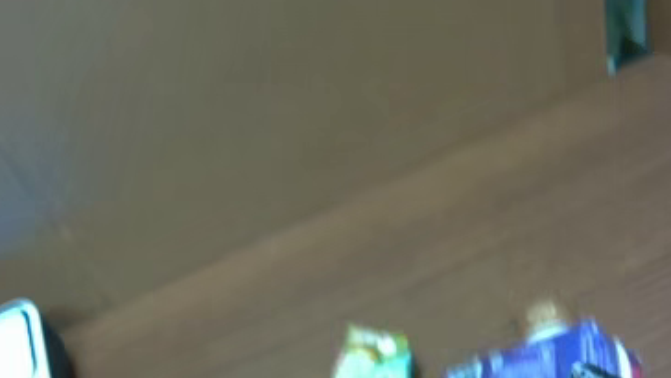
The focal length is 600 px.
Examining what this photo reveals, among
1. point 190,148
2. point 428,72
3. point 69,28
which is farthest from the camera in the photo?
point 428,72

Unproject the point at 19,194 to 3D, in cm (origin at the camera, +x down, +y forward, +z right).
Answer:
(0.6, 61.2, -34.2)

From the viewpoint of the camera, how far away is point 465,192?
2.221 feet

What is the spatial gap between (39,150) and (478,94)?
0.506m

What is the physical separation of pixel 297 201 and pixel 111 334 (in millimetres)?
267

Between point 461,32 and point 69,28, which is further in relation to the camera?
point 461,32

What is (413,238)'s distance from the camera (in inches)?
25.33

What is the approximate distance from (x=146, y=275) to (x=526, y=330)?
0.434 metres

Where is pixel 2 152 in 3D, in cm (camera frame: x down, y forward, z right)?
(-3.8, 58.5, -34.6)

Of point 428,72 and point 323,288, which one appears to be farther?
point 428,72

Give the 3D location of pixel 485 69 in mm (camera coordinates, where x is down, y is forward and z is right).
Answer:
(-141, 725, 175)

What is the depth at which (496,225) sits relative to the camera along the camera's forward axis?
0.623m

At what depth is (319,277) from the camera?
64.0cm

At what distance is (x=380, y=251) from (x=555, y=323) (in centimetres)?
18.9

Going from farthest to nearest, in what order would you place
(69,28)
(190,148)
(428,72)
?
(428,72), (190,148), (69,28)

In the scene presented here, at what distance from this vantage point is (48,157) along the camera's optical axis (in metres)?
0.605

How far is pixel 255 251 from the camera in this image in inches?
27.69

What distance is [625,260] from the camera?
54.8 cm

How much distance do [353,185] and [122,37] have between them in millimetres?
325

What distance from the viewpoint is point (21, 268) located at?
2.145ft

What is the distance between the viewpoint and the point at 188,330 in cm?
63.4

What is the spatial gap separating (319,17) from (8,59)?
0.316 meters

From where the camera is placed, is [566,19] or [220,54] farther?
[566,19]
